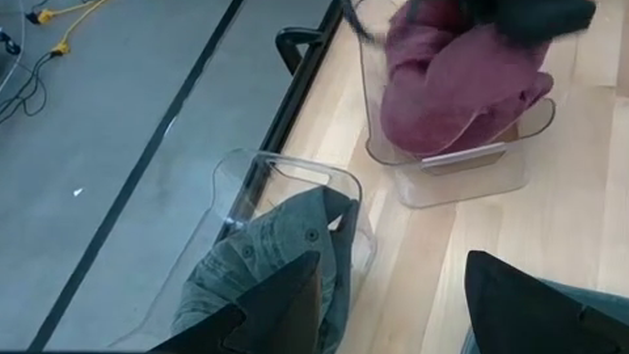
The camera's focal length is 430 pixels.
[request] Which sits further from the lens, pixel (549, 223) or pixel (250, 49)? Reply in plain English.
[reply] Measured from the camera, the farther of pixel (250, 49) and pixel (549, 223) is pixel (250, 49).
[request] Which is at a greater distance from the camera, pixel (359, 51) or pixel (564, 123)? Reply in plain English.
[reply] Looking at pixel (359, 51) and pixel (564, 123), the one further back is pixel (359, 51).
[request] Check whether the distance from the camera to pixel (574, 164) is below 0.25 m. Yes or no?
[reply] No
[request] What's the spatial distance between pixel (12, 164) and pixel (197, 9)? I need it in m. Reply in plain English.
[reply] The Euclidean distance from pixel (12, 164) to pixel (197, 9) measures 1.239 m.
